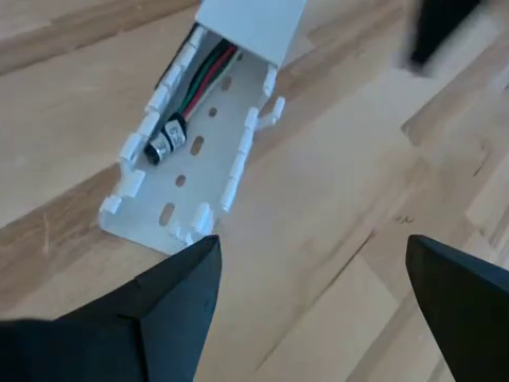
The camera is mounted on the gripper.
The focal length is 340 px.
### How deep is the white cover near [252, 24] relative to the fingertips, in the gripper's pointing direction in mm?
104 millimeters

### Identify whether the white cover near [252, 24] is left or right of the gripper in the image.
left

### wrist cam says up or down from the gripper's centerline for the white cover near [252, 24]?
up

